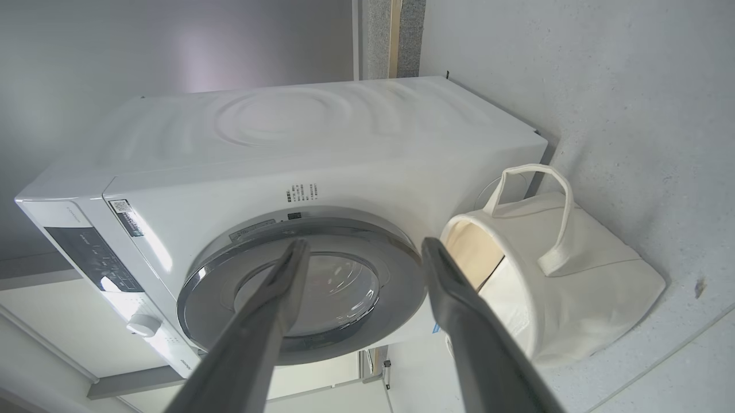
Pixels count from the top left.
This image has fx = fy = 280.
The camera is separated from the surface at [328, 353] by 69.5 cm.
The camera is separated from the surface at [663, 166] by 34.3 cm.
The camera is separated from the surface at [383, 53] by 96.9 cm.
The camera is separated from the surface at [124, 77] by 105.6 cm.
The camera is separated from the surface at [652, 393] by 38.5 cm.
The camera is separated from the surface at [482, 280] by 59.8 cm.
